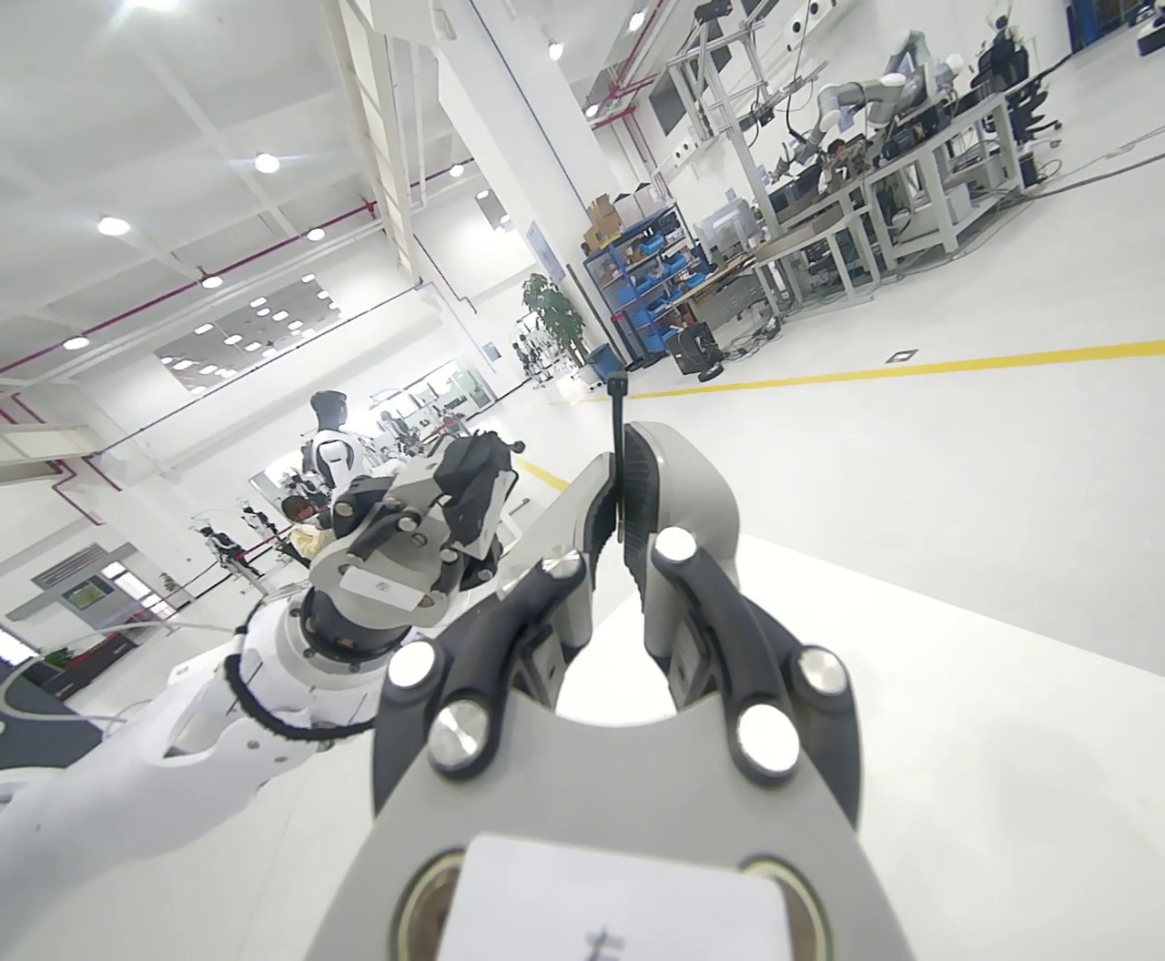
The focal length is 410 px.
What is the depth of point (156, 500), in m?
6.485
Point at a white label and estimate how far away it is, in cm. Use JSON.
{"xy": [358, 581], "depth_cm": 21.2}
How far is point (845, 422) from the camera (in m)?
1.975
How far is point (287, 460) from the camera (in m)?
7.120
